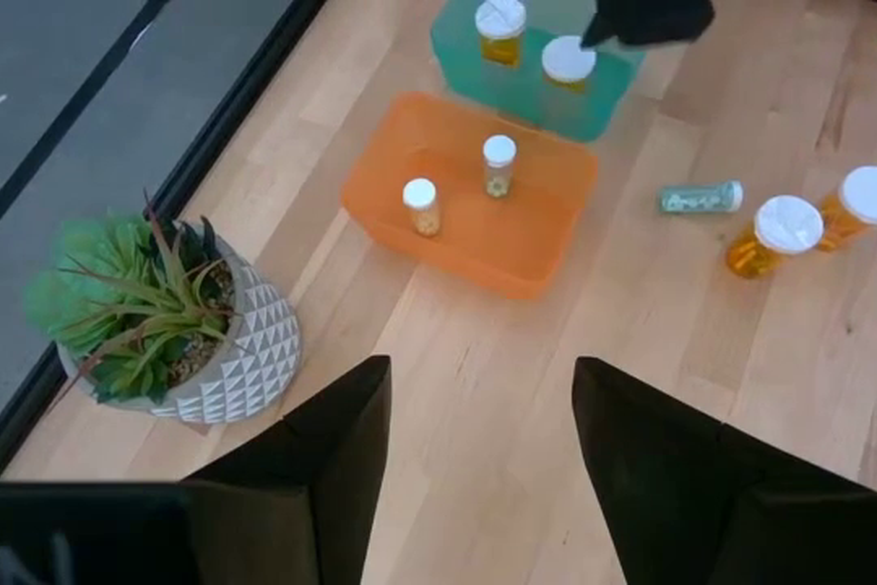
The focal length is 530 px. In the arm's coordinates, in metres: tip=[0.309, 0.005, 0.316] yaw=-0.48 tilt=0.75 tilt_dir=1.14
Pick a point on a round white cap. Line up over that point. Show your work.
Round white cap: at (788, 220)
Spot straight below the gripper: (469, 485)
Offset right in the image ≈ 0.242 m
Offset up in the image ≈ 0.180 m
Image right, in the arm's axes = (cos(yaw), sin(yaw)) = (cos(-0.48), sin(-0.48)) = (0.887, -0.462)
Image up, in the arm's axes = (-sin(yaw), cos(yaw)) = (0.462, 0.887)
Move = offset right × image right + offset up × image up = 0.242 × (0.887, -0.462) + 0.180 × (0.462, 0.887) = (0.298, 0.048) m
Target = tip + move = (0.309, 0.005) + (0.298, 0.048) = (0.607, 0.053) m
Distance to move = √(0.298² + 0.048²) = 0.302 m
Lined up before moving (within 0.02 m)? 0.302 ≥ 0.02, so no
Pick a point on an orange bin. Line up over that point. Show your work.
Orange bin: at (499, 244)
Spot straight below the gripper: (469, 485)
Offset right in the image ≈ 0.033 m
Offset up in the image ≈ 0.205 m
Image right, in the arm's axes = (cos(yaw), sin(yaw)) = (cos(-0.48), sin(-0.48)) = (0.887, -0.462)
Image up, in the arm's axes = (-sin(yaw), cos(yaw)) = (0.462, 0.887)
Move = offset right × image right + offset up × image up = 0.033 × (0.887, -0.462) + 0.205 × (0.462, 0.887) = (0.124, 0.167) m
Target = tip + move = (0.309, 0.005) + (0.124, 0.167) = (0.433, 0.172) m
Distance to move = √(0.124² + 0.167²) = 0.208 m
Lined up before moving (within 0.02 m)? 0.208 ≥ 0.02, so no
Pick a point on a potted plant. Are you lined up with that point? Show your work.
Potted plant: at (163, 317)
Spot straight below the gripper: (469, 485)
Offset right in the image ≈ -0.179 m
Offset up in the image ≈ 0.085 m
Image right, in the arm's axes = (cos(yaw), sin(yaw)) = (cos(-0.48), sin(-0.48)) = (0.887, -0.462)
Image up, in the arm's axes = (-sin(yaw), cos(yaw)) = (0.462, 0.887)
Move = offset right × image right + offset up × image up = -0.179 × (0.887, -0.462) + 0.085 × (0.462, 0.887) = (-0.120, 0.158) m
Target = tip + move = (0.309, 0.005) + (-0.120, 0.158) = (0.189, 0.163) m
Distance to move = √((-0.120)² + 0.158²) = 0.198 m
Lined up (within 0.02 m)? 0.198 ≥ 0.02, so no
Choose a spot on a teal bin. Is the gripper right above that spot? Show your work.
Teal bin: at (505, 88)
Spot straight below the gripper: (469, 485)
Offset right in the image ≈ 0.044 m
Offset up in the image ≈ 0.347 m
Image right, in the arm's axes = (cos(yaw), sin(yaw)) = (cos(-0.48), sin(-0.48)) = (0.887, -0.462)
Image up, in the arm's axes = (-sin(yaw), cos(yaw)) = (0.462, 0.887)
Move = offset right × image right + offset up × image up = 0.044 × (0.887, -0.462) + 0.347 × (0.462, 0.887) = (0.199, 0.287) m
Target = tip + move = (0.309, 0.005) + (0.199, 0.287) = (0.508, 0.292) m
Distance to move = √(0.199² + 0.287²) = 0.349 m
Lined up (within 0.02 m)? 0.349 ≥ 0.02, so no
